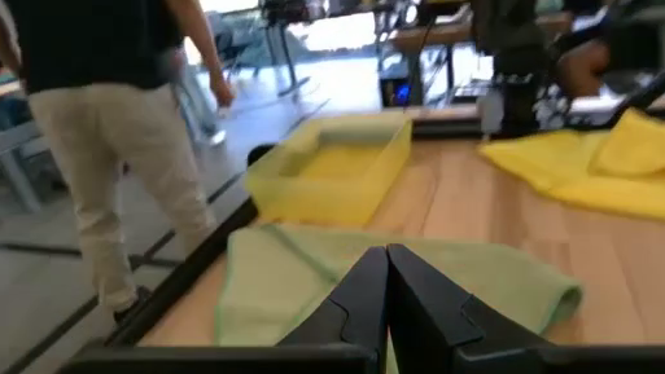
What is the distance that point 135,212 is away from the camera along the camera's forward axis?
2.746 metres

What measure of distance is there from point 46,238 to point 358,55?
3115 millimetres

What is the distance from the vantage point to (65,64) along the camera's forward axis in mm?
1174

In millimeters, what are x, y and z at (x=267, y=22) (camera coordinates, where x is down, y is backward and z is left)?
(-1646, -4222, 644)

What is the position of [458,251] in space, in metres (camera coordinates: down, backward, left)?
(0.068, -0.436, -0.132)

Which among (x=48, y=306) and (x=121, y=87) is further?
(x=48, y=306)

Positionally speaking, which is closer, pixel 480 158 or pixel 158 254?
pixel 480 158

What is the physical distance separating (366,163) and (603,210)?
35.4 centimetres

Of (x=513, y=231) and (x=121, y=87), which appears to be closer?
(x=513, y=231)

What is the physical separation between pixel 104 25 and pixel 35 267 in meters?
1.810

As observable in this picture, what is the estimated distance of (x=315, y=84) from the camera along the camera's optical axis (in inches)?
188.62

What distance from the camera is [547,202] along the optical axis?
0.519 meters

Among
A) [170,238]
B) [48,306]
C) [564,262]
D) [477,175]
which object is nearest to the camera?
[564,262]

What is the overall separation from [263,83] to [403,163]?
4580 mm

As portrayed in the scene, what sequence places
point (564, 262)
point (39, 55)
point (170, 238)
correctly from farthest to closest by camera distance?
1. point (170, 238)
2. point (39, 55)
3. point (564, 262)

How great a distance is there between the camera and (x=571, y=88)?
70.8cm

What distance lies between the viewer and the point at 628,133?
58.0 centimetres

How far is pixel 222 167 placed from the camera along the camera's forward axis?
3194 millimetres

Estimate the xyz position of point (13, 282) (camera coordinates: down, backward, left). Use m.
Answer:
(0.511, -2.257, 1.696)

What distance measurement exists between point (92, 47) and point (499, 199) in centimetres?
115.2

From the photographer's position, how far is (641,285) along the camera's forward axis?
14.50 inches

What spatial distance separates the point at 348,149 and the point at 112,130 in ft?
2.802

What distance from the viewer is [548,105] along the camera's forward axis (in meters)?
0.706
